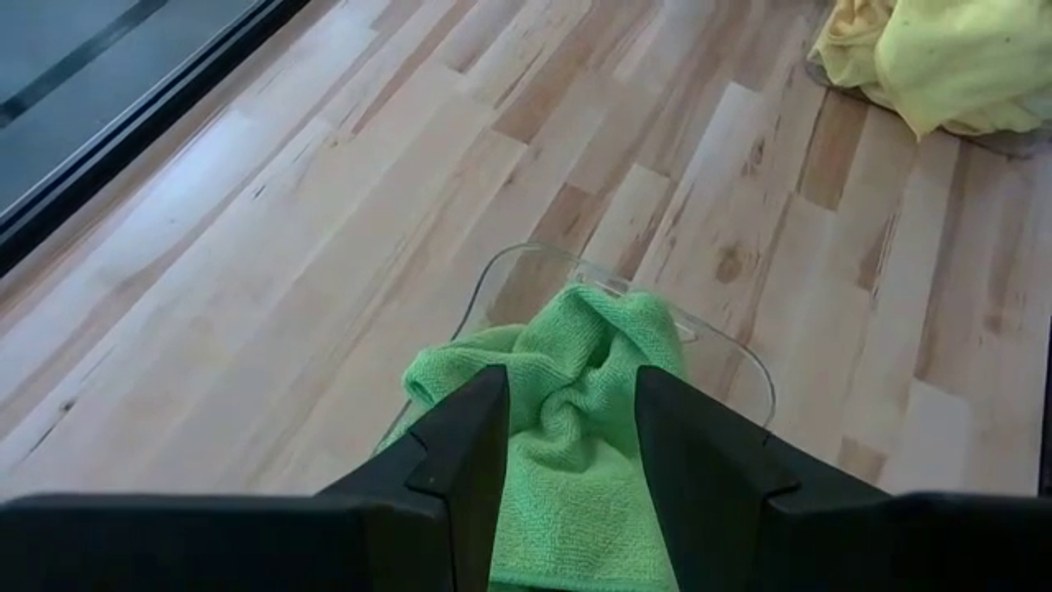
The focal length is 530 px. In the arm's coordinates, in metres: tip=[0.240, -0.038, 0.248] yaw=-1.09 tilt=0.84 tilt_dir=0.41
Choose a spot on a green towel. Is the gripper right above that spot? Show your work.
Green towel: pixel (579, 541)
Spot straight below the gripper: (528, 497)
Error right in the image ≈ 0.022 m
Error up in the image ≈ -0.018 m
Image right, in the arm's axes = (cos(yaw), sin(yaw)) = (cos(-1.09), sin(-1.09)) = (0.462, -0.887)
Image up, in the arm's axes = (-sin(yaw), cos(yaw)) = (0.887, 0.462)
Move = error right * image right + error up * image up = 0.022 * (0.462, -0.887) + (-0.018) * (0.887, 0.462) = (-0.006, -0.028) m
Goal = tip + move = (0.240, -0.038) + (-0.006, -0.028) = (0.234, -0.066) m
Length of the move = sqrt((-0.006)^2 + (-0.028)^2) = 0.029 m
Lined up (within 0.02 m)? 0.029 >= 0.02, so no
